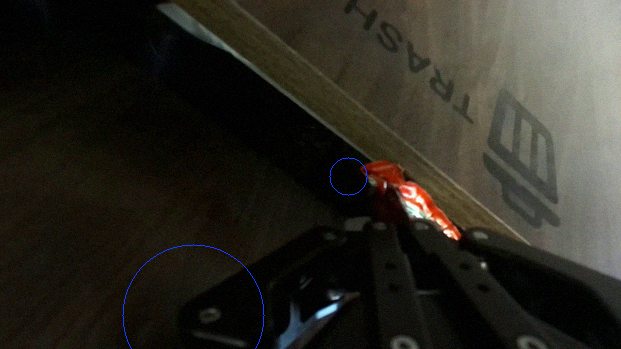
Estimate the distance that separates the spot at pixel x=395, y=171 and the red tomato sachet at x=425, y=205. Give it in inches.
Approx. 0.7 inches

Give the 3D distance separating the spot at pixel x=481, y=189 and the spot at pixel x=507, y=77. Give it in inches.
Approx. 3.7 inches

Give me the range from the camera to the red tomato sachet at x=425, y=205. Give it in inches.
Approx. 5.5 inches

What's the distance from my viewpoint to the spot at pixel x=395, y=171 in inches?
Approx. 5.8 inches

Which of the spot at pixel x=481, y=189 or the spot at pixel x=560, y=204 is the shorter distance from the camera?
The spot at pixel x=481, y=189

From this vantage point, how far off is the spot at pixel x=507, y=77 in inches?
Approx. 8.4 inches

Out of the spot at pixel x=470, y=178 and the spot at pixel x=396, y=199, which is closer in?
The spot at pixel x=396, y=199

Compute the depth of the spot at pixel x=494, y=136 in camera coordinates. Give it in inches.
Approx. 7.2 inches

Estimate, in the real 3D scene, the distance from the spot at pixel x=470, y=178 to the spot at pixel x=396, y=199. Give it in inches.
Approx. 1.8 inches

